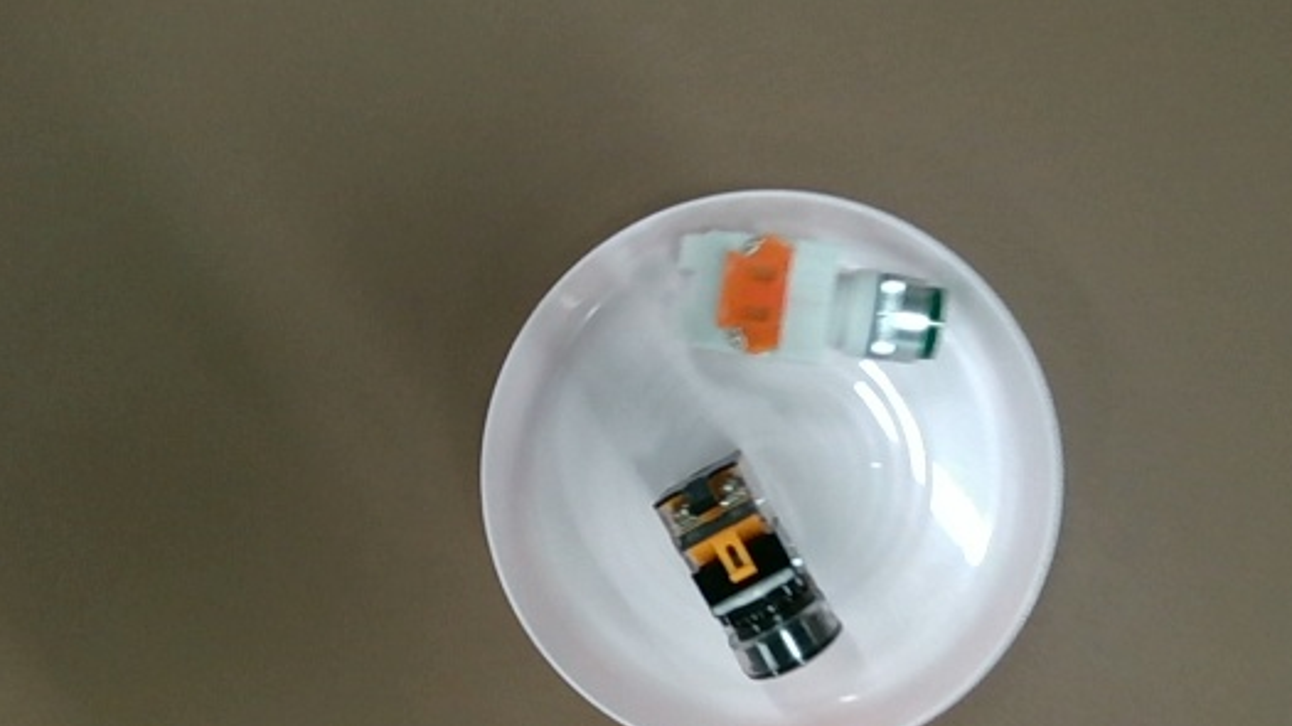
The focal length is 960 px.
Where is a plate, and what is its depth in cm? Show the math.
Location: (911, 473)
Edge pixels: (567, 273), (976, 682)
Apparent span = √((976 − 567)² + (682 − 273)²) = 578 px
Physical span ≈ 18.5 cm
Depth = focal length × physical span / apparent span = 960 × 18.5 / 578 = 30.7 cm
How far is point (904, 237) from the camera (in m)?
0.292
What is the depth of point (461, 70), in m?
0.312
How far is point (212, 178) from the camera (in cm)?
31.9
